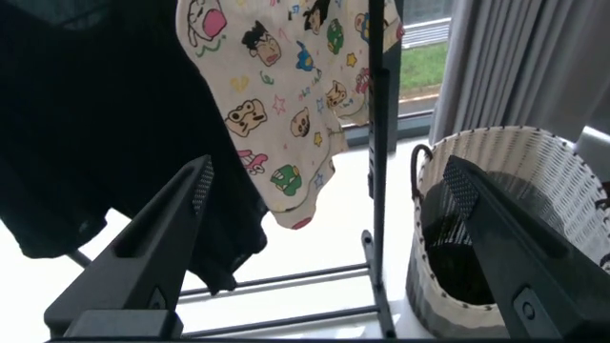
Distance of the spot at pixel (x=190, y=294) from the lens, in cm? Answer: 111.4cm
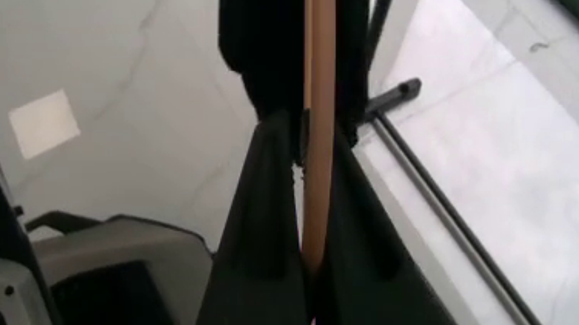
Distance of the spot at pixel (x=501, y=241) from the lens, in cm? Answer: 120.2cm
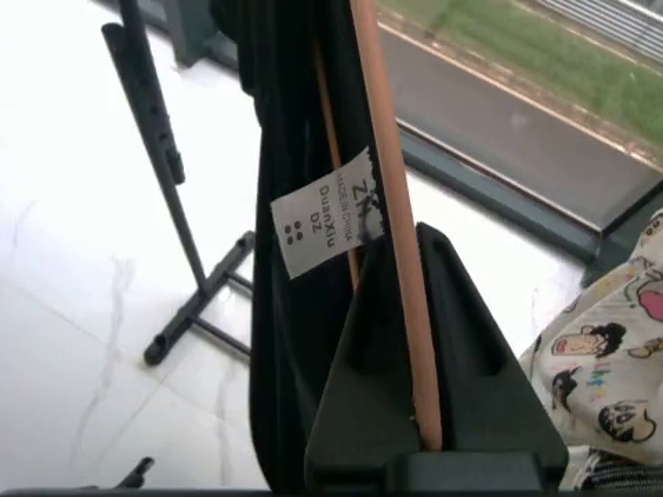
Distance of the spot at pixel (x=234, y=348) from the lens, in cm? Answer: 118.6cm
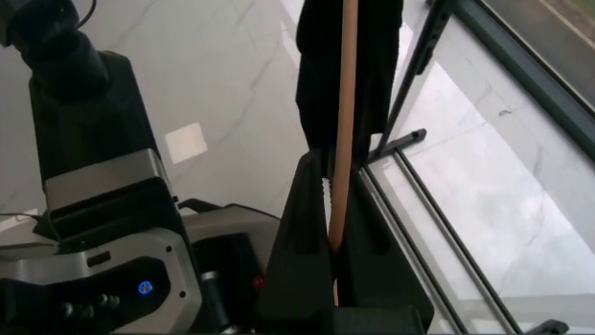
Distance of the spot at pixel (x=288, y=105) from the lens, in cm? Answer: 135.5cm
